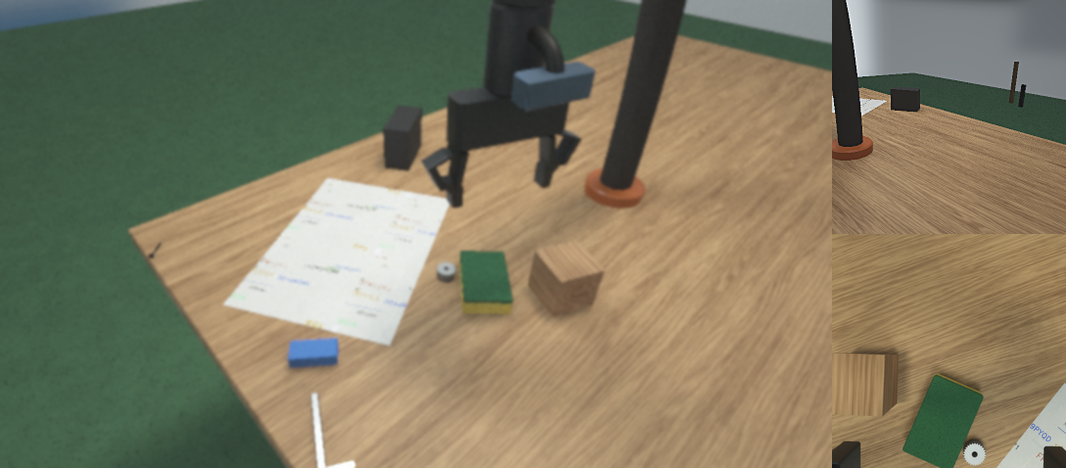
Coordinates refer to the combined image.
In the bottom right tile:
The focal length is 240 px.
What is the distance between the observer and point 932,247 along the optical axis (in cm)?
27.6

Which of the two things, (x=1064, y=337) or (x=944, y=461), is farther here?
(x=1064, y=337)

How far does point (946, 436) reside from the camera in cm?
24.8

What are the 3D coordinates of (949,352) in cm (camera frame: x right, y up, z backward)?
(0.1, -0.1, -27.4)

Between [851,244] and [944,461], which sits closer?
[944,461]

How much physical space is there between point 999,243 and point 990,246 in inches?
0.46

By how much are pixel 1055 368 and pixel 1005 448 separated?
4.27 inches

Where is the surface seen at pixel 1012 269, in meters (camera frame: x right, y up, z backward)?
(0.074, 0.094, -0.274)

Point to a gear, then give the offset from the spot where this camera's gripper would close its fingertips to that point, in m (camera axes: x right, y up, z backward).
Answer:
[974,455], offset (0.028, -0.062, -0.147)

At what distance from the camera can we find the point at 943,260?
27.6cm

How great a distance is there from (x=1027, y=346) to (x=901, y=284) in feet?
0.537

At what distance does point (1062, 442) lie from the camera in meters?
0.271

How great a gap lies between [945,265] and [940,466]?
0.223m

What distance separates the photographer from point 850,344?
27.6 centimetres

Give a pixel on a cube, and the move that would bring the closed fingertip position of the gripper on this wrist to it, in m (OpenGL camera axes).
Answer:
(859, 384), offset (-0.084, 0.024, -0.102)

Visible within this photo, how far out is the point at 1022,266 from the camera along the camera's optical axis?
0.274 metres

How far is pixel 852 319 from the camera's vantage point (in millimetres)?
277

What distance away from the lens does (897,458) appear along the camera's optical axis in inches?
10.77

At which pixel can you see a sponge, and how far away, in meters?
[943, 422], 0.248 meters
